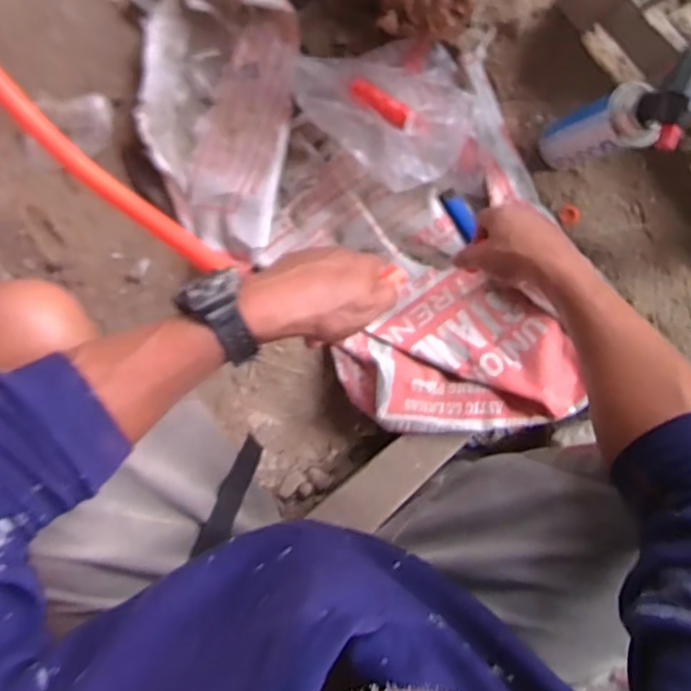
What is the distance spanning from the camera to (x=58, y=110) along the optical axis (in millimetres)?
820

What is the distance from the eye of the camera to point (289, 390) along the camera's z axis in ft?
2.837

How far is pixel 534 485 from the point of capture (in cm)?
49.4

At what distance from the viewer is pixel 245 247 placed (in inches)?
31.77

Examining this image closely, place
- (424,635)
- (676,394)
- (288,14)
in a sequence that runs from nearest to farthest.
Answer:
(424,635), (676,394), (288,14)

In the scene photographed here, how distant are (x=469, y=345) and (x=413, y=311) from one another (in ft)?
0.302

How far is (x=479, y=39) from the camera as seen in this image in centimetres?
81.3

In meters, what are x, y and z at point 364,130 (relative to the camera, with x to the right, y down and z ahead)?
(0.026, -0.288, 0.783)

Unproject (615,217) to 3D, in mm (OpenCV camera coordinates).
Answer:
(388, -184, 841)

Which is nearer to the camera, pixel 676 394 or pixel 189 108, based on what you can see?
pixel 676 394

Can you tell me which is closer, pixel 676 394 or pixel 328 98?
pixel 676 394

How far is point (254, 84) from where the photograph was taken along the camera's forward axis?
31.44 inches

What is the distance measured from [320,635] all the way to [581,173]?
0.758m

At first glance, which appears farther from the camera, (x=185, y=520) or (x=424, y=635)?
(x=185, y=520)

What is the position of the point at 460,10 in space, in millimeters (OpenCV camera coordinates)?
(143, -416, 727)

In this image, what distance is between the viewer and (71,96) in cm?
82.0

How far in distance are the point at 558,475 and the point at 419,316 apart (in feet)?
1.284

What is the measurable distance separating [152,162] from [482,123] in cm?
45.9

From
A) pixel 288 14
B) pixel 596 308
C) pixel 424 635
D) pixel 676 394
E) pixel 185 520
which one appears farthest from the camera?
pixel 288 14

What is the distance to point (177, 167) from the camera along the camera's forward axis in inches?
32.65

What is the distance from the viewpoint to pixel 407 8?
74.7 centimetres

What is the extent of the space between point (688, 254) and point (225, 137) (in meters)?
0.693

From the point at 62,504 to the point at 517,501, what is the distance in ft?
1.164
